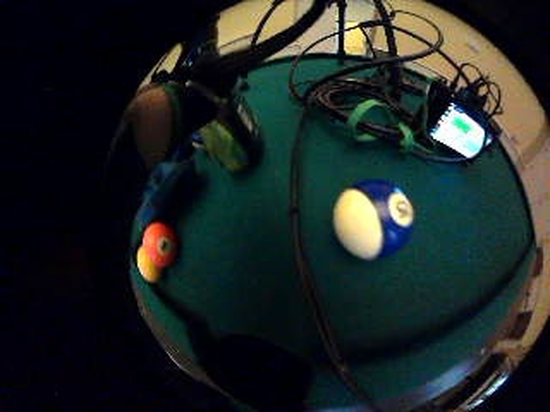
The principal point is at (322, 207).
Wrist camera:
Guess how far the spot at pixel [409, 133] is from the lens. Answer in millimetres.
It's about 134 mm away.

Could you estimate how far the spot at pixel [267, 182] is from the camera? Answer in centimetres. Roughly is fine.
The camera is 15 cm from the spot at pixel [267, 182].

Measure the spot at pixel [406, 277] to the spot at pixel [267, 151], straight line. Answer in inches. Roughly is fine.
It comes to 9 in.

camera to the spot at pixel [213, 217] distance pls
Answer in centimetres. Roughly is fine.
Maybe 14 cm.

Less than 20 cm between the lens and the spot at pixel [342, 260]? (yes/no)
Yes.

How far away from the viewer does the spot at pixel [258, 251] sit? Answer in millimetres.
125 mm from the camera.

